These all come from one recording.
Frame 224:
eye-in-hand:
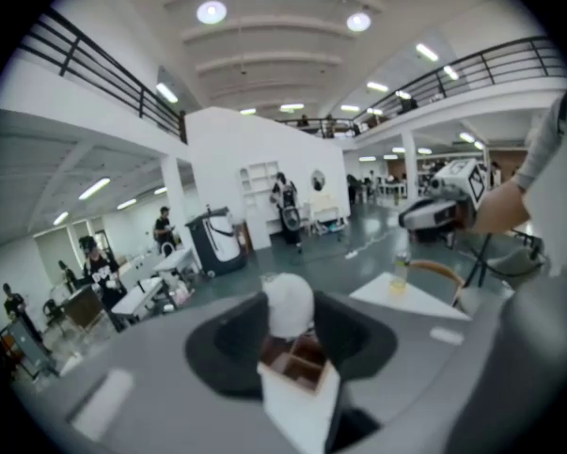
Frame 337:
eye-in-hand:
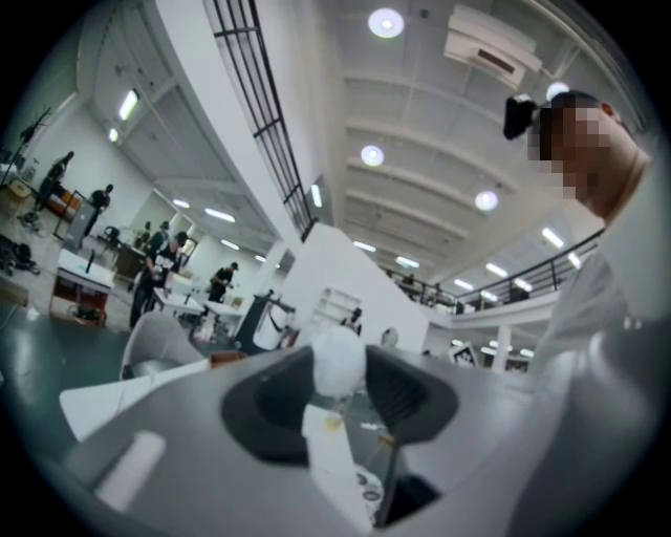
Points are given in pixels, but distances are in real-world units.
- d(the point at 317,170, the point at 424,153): 3.23 m
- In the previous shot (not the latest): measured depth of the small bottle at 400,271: 0.44 m
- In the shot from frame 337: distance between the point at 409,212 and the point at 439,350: 5.91 m
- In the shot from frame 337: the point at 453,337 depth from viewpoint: 5.73 m
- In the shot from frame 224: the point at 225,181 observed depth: 3.09 m
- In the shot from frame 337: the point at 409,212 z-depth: 5.61 m
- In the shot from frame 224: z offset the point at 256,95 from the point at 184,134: 2.28 m
